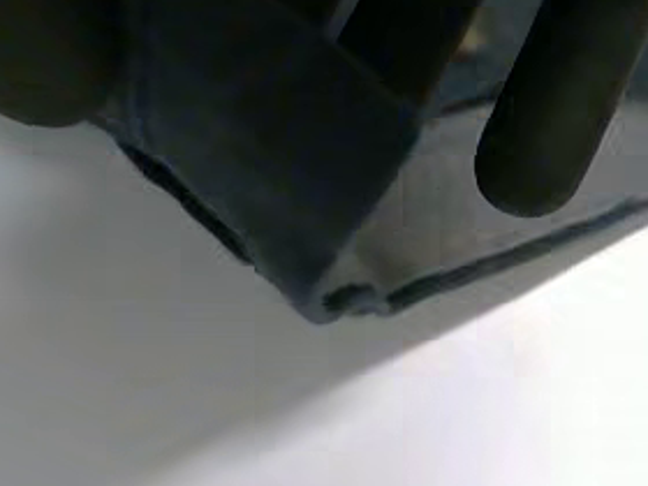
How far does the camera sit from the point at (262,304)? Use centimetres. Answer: 21.5 cm
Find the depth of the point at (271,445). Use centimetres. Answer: 20.2 cm
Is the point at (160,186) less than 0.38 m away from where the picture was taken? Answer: yes
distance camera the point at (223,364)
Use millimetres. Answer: 203 mm
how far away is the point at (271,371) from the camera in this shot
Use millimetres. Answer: 209 mm
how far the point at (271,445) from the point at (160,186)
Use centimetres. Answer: 6.5 cm
